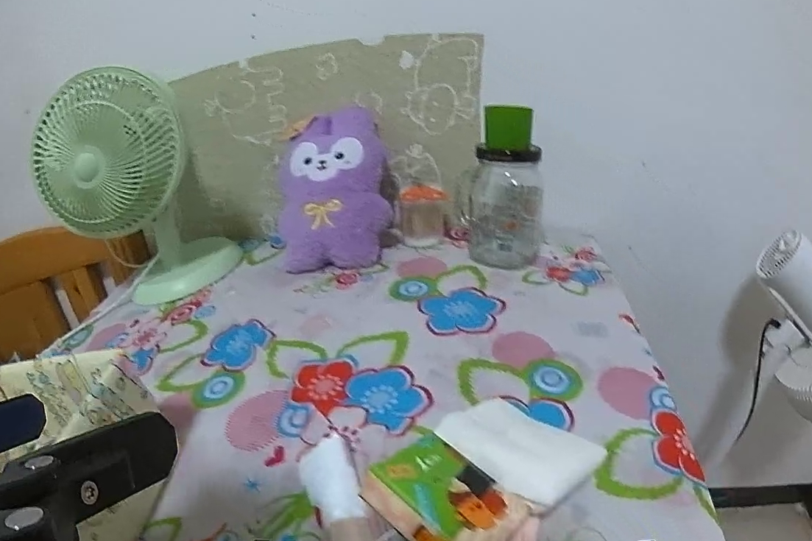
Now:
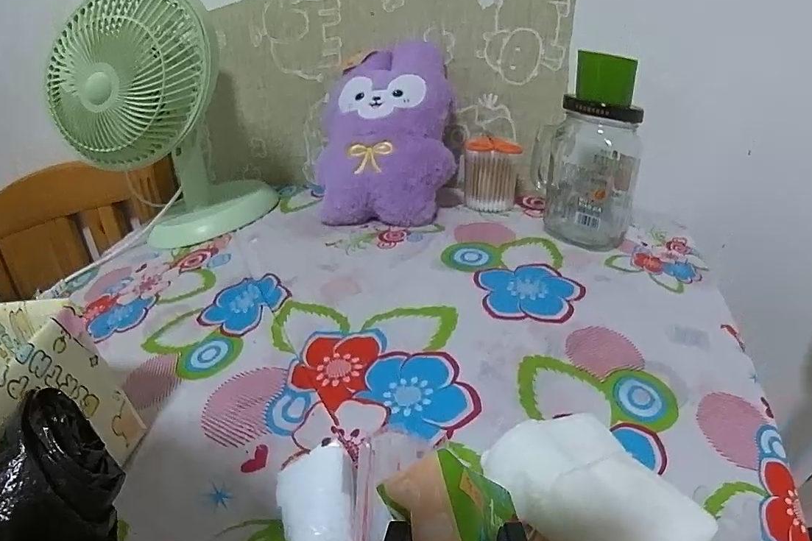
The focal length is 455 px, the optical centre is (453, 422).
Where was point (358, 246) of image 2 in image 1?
[320, 290]
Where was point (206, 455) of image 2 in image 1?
[235, 459]
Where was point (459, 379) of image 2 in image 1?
[415, 383]
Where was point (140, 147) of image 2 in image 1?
[125, 217]
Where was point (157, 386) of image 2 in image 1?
[181, 416]
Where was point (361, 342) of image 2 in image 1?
[338, 365]
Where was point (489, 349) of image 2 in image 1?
[435, 359]
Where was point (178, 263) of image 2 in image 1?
[168, 316]
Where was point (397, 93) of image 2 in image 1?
[339, 156]
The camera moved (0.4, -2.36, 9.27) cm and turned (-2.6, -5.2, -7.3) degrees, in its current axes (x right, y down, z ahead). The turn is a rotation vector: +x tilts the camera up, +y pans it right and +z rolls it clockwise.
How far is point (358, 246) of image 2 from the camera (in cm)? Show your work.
Same point in image 1: (320, 290)
Lens distortion: too large to triangulate
Depth ≈ 38.1 cm
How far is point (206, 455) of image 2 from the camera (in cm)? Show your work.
Same point in image 1: (235, 459)
Lens distortion: too large to triangulate
Depth ≈ 21.8 cm
